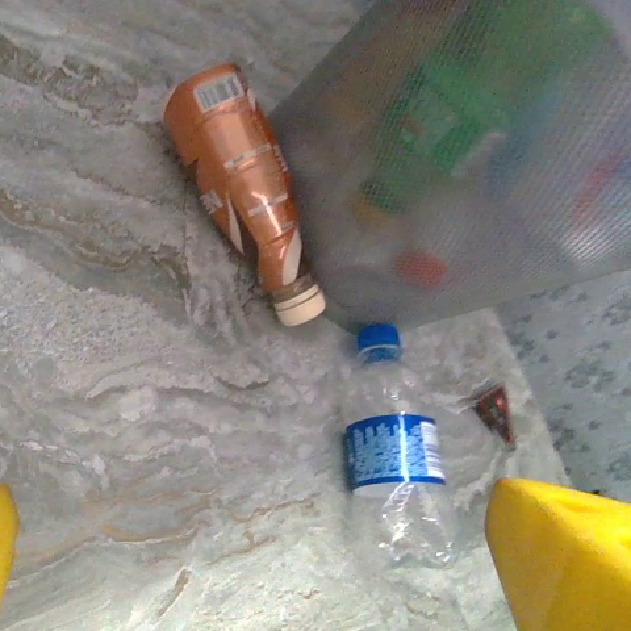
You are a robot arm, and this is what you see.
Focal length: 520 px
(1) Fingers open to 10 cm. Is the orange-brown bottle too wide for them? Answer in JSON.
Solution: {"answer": false}
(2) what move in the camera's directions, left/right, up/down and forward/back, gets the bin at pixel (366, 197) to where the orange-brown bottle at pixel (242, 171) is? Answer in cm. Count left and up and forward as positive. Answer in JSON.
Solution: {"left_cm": 7.6, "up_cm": 1.3, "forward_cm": -1.2}
